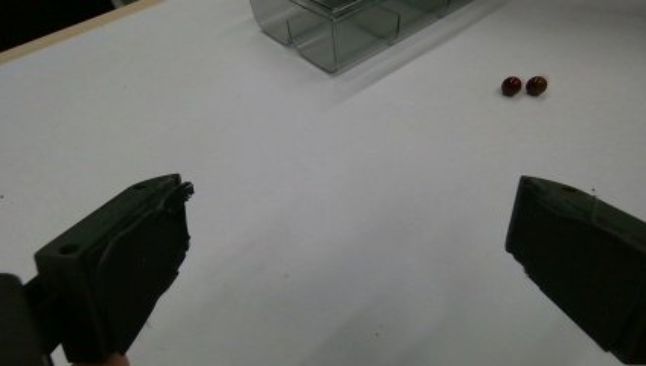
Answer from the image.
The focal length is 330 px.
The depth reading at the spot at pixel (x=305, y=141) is 8.1 in.
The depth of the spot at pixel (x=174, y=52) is 11.8 in.
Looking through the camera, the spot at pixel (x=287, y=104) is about 9.1 in away.
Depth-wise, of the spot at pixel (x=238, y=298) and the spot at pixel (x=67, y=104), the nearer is the spot at pixel (x=238, y=298).
